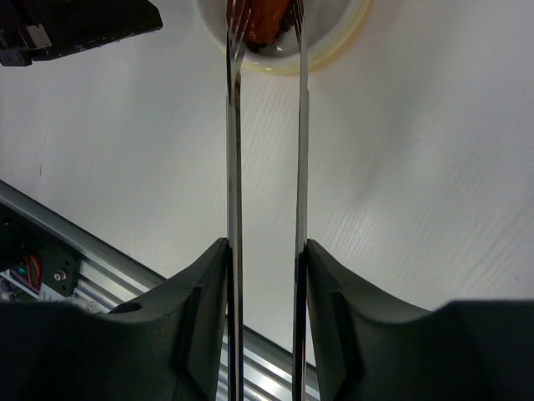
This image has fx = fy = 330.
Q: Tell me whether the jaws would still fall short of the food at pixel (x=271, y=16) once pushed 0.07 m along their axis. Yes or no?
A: Yes
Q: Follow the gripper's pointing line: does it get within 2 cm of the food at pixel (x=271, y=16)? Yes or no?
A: No
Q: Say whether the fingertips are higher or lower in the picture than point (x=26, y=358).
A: Higher
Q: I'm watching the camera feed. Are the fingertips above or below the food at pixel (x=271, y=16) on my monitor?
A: Below
